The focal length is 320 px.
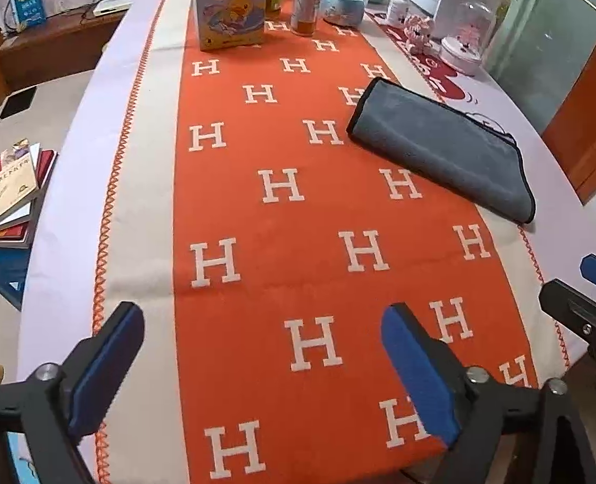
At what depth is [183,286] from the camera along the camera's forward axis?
11.08 inches

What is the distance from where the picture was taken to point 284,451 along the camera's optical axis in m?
0.226

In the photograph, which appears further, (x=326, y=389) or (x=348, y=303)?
(x=348, y=303)

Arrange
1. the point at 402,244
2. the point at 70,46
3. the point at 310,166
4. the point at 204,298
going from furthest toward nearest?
the point at 70,46, the point at 310,166, the point at 402,244, the point at 204,298

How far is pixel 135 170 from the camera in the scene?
33.7 centimetres

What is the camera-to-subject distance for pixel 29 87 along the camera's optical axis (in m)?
1.457

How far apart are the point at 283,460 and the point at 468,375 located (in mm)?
211

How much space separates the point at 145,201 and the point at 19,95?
2237 millimetres

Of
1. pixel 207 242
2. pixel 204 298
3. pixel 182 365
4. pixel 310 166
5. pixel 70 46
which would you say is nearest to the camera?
pixel 182 365

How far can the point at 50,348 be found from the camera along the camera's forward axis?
226 mm

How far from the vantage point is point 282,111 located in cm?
41.9

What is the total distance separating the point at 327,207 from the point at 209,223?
12.6 cm

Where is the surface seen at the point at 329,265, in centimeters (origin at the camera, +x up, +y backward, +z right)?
(-2.3, -31.5, 3.1)

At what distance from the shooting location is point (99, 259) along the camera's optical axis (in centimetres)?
27.9

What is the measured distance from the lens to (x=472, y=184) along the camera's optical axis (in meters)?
0.379

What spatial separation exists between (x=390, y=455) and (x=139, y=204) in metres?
0.354

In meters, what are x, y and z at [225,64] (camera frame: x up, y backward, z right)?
(0.292, -0.465, -0.114)

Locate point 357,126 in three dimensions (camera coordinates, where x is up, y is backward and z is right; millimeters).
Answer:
(144, -385, 78)

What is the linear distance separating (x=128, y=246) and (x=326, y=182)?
227mm

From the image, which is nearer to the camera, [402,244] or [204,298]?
[204,298]

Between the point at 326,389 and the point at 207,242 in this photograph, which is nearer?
the point at 326,389

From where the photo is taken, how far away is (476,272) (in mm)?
335

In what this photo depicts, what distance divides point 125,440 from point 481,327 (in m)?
0.362
